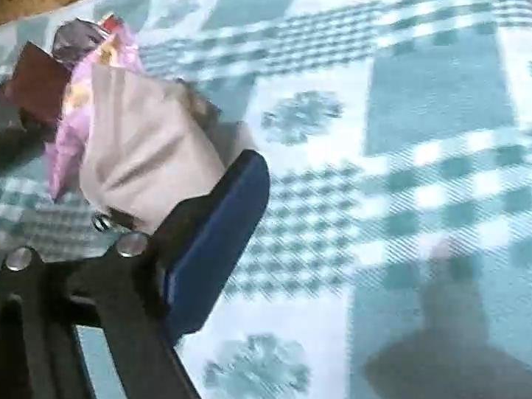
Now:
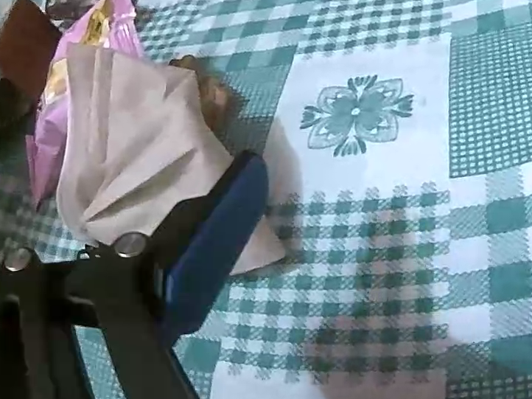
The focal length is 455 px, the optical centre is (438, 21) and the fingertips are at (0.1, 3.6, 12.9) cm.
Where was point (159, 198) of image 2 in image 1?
[158, 170]
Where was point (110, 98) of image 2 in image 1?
[122, 103]
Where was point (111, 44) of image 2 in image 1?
[122, 66]
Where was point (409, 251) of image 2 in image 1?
[332, 207]
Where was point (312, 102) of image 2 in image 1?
[270, 110]
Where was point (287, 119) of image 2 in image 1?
[251, 122]
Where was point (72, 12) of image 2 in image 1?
[74, 54]
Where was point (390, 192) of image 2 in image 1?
[321, 168]
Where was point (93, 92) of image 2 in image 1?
[110, 100]
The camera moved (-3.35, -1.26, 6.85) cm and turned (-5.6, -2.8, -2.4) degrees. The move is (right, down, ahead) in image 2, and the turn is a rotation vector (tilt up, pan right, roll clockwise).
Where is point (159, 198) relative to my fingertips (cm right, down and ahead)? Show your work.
Same point in image 1: (158, 170)
Lens distortion: large, but it mostly cancels out here
With the camera's turn undone = (158, 170) rotated by (5.6, 2.8, 2.4) degrees = (190, 108)
Parallax in y = 108 - 198 = -90 px
Pixels from centre = 108 - 21 = 87 px
Depth = (focal length * move down - pixels from centre * move ahead) / parallax = (455 * (-1.26) - 87 * 6.85) / (-90) = (-573.3 - 595.95) / (-90) = -1169.25 / (-90) = 13.0 cm
Right of the camera: about -9.9 cm
Down from the camera: about 6.3 cm
Offset = (right, down, depth) - fingertips = (-9.9, 6.3, 13.0) - (0.1, 3.6, 12.9) = (-10.0, 2.7, 0.1) cm
Between the fingers? no
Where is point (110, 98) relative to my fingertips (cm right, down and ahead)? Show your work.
Same point in image 1: (122, 103)
Lens distortion: large, but it mostly cancels out here
With the camera's turn undone = (122, 103) rotated by (5.6, 2.8, 2.4) degrees = (155, 44)
Parallax in y = 44 - 98 = -54 px
Pixels from centre = 44 - 21 = 23 px
Depth = (focal length * move down - pixels from centre * move ahead) / parallax = (455 * (-1.26) - 23 * 6.85) / (-54) = (-573.3 - 157.55) / (-54) = -730.85 / (-54) = 13.5 cm
Right of the camera: about -12.2 cm
Down from the camera: about 2.9 cm
Offset = (right, down, depth) - fingertips = (-12.2, 2.9, 13.5) - (0.1, 3.6, 12.9) = (-12.3, -0.7, 0.6) cm
Between the fingers? no
